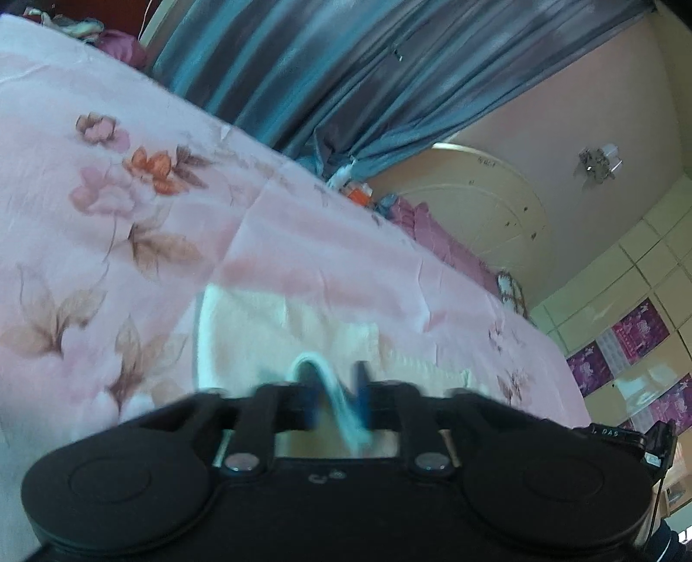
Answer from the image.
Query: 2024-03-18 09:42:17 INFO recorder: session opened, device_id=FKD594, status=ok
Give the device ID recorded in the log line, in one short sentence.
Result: The device ID is FKD594.
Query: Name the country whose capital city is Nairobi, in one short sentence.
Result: Nairobi is the capital of Kenya.
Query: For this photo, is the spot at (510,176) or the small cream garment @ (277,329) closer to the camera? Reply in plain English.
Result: The small cream garment @ (277,329), it seems.
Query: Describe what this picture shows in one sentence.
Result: A black gripper is held over a pale cloth lying on a pink flower-patterned sheet, with a curtain, a cream curved panel and a tiled wall in the background.
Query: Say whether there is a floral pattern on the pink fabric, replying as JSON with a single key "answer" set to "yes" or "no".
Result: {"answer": "yes"}
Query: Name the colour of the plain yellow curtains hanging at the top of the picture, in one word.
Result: Blue
